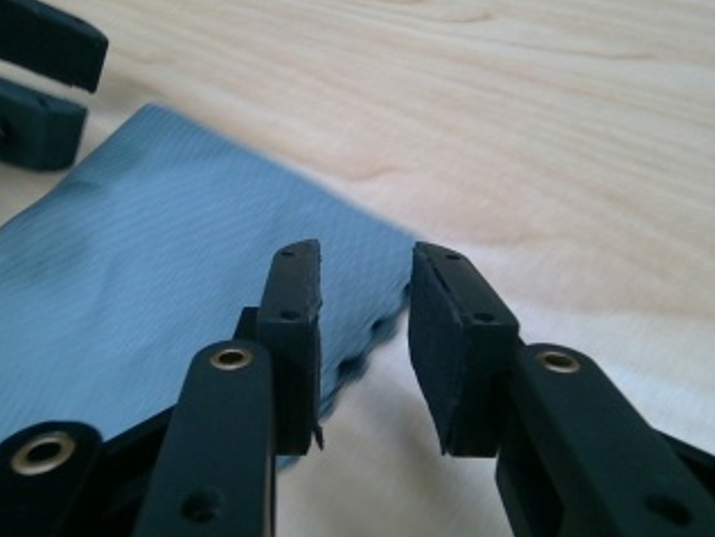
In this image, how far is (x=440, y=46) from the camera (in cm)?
20.6

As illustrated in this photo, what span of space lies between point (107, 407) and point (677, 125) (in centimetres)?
19.6

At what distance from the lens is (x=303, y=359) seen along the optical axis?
0.073 m

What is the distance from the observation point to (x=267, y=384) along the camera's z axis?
0.211 feet

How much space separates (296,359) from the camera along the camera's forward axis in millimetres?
73

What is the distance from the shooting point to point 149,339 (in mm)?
135

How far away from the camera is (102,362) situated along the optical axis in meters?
0.136

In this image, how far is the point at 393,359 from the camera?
13.1cm

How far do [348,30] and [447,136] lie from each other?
0.267ft

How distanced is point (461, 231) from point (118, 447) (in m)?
0.118

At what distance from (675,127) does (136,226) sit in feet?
0.598

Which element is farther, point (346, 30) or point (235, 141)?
point (346, 30)

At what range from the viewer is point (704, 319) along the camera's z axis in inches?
5.17

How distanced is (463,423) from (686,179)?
5.15 inches

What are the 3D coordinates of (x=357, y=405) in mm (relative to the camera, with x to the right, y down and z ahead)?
(0, 35, 126)

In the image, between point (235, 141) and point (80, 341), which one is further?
point (235, 141)

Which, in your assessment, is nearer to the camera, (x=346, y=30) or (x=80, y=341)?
(x=80, y=341)

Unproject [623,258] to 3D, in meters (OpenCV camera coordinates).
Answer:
(0.075, -0.003, 0.143)

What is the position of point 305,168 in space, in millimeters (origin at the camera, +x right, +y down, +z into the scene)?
(-19, -36, 174)

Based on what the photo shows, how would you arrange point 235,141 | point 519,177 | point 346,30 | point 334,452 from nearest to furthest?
point 334,452, point 519,177, point 235,141, point 346,30

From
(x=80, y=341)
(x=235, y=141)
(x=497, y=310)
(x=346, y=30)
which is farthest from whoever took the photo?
(x=346, y=30)

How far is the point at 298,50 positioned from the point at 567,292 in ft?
0.498

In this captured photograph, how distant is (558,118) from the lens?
0.177 m
